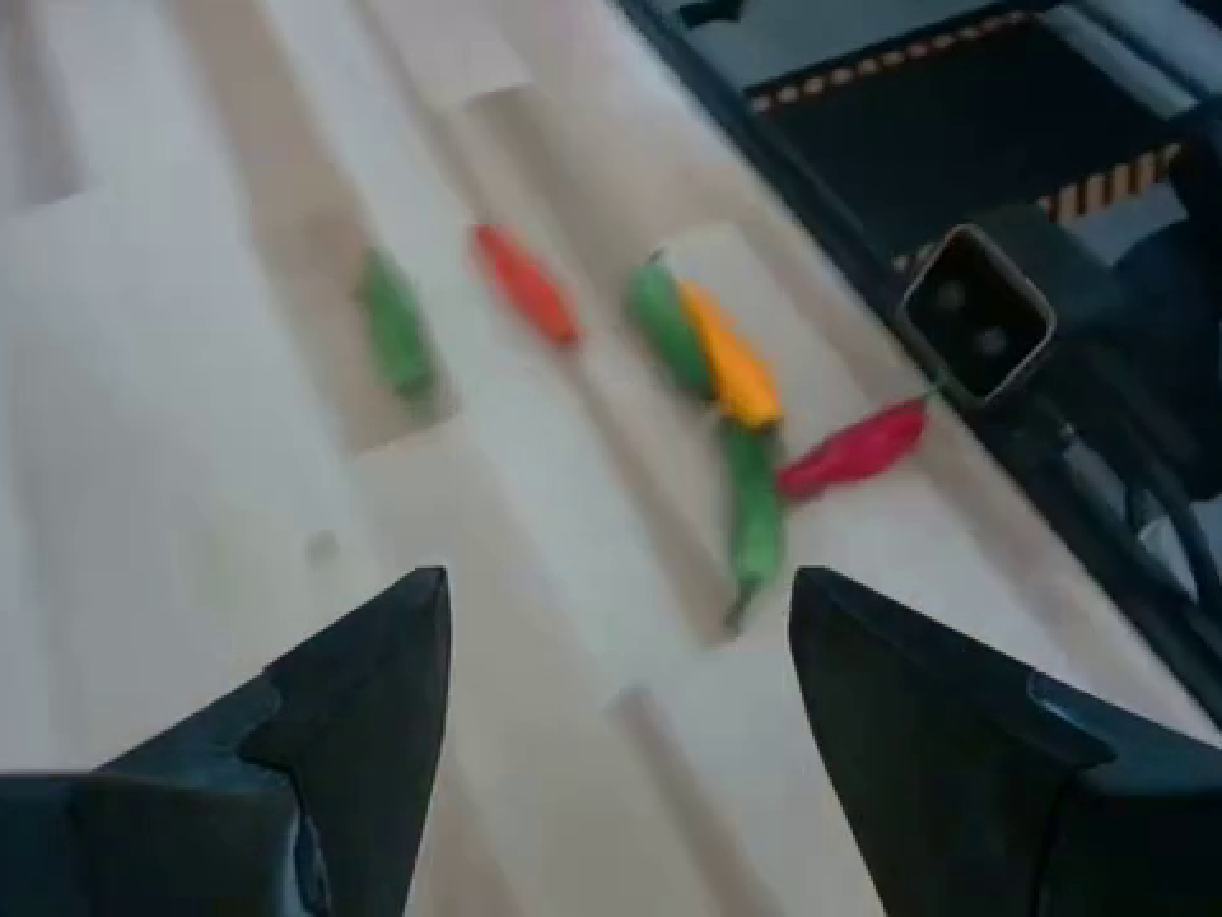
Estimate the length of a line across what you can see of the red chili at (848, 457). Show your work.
Physical size ~ 5.0 cm
Edges: (781, 489), (926, 421)
Apparent size = sqrt((926 - 781)**2 + (489 - 421)**2) = 160 px
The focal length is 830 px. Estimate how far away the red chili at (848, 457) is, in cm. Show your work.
Distance from the camera = focal length * physical size / apparent size = 830 * 5.0 / 160 = 25.9 cm
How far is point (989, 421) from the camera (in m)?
0.26
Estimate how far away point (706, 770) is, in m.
0.21
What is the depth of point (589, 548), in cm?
24.3
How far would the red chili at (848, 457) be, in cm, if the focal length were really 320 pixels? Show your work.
Distance from the camera = focal length * physical size / apparent size = 320 * 5.0 / 160 = 10.0 cm
